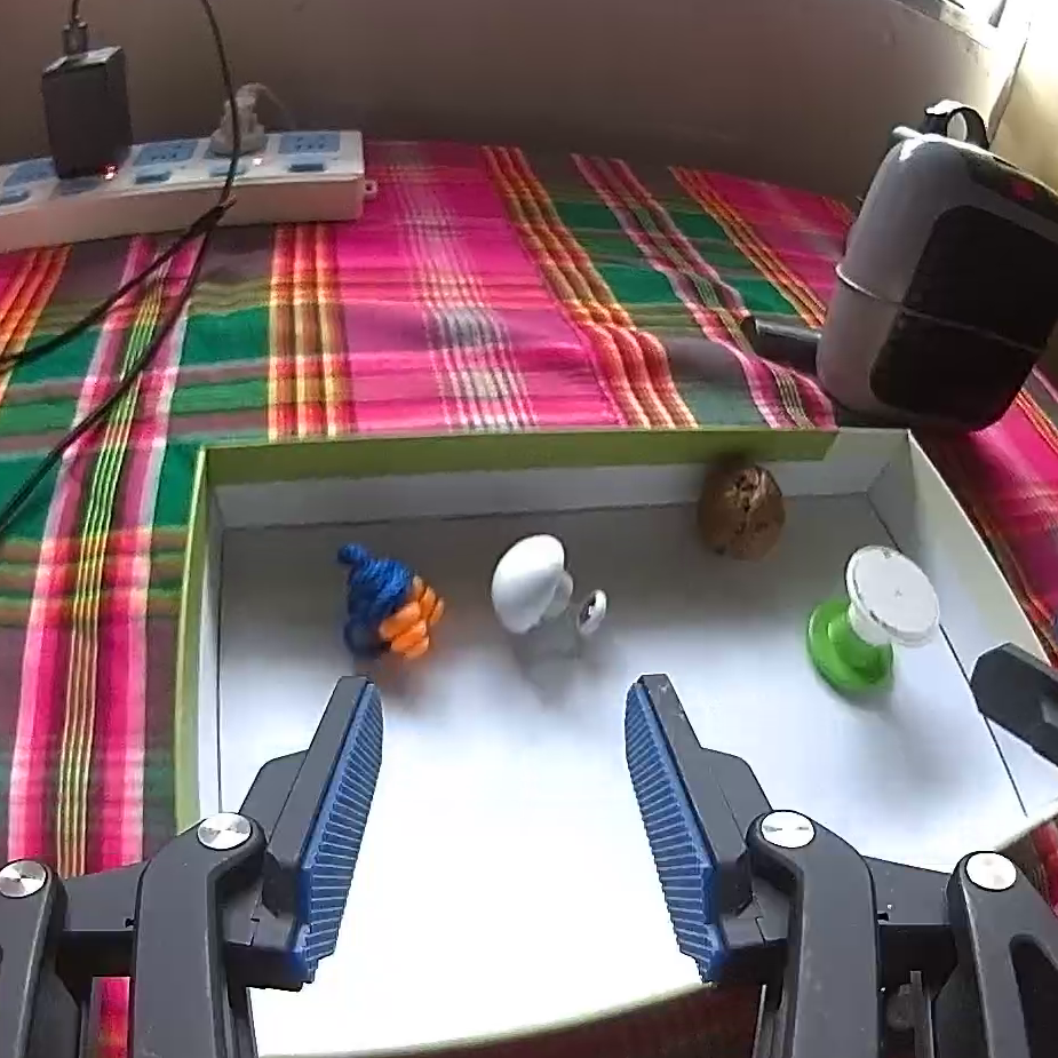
| farther item, the white power strip vs the plaid cloth | the white power strip |
